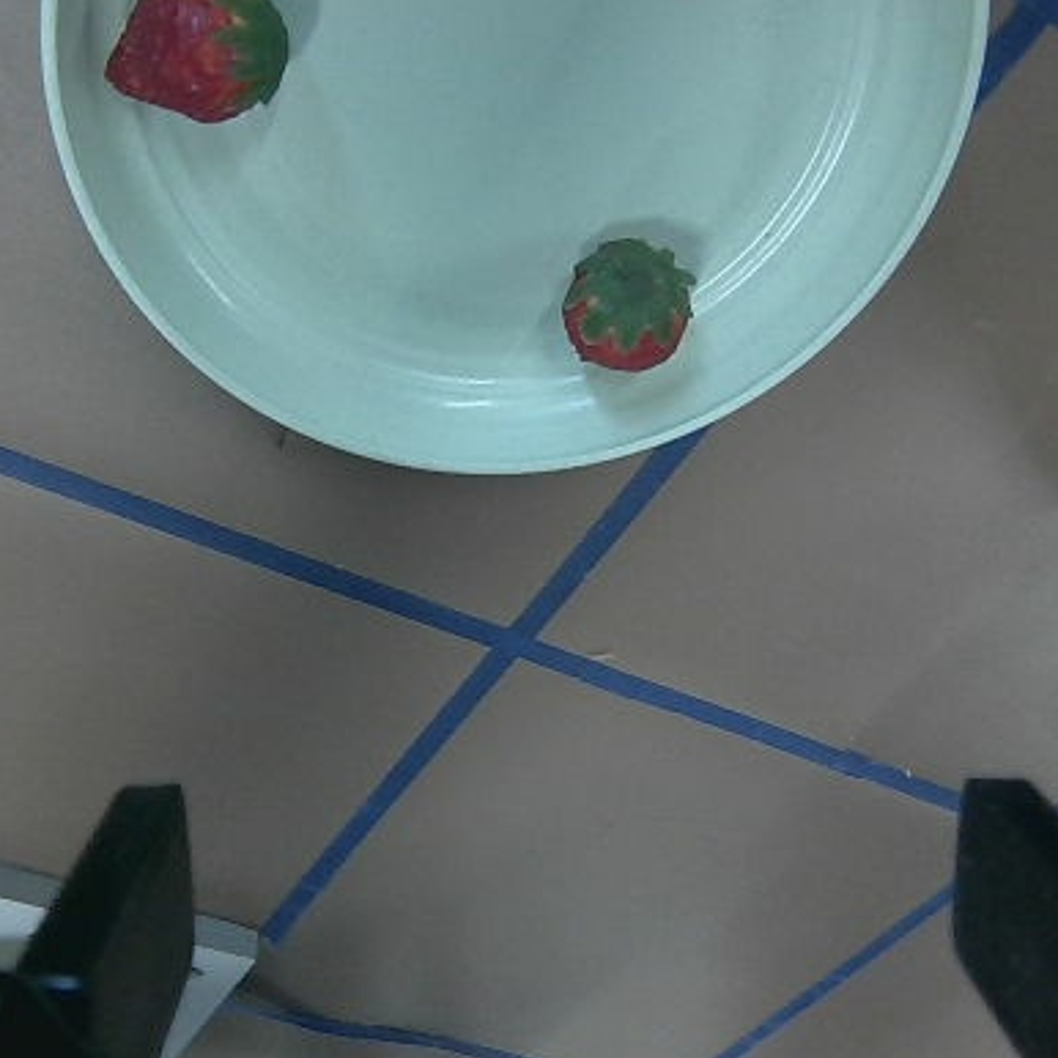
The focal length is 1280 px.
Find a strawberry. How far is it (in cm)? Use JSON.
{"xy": [201, 47], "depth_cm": 25.3}
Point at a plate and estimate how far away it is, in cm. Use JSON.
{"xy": [703, 47], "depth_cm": 28.5}
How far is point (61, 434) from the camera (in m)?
0.349
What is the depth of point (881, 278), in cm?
30.0
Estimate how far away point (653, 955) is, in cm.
54.2
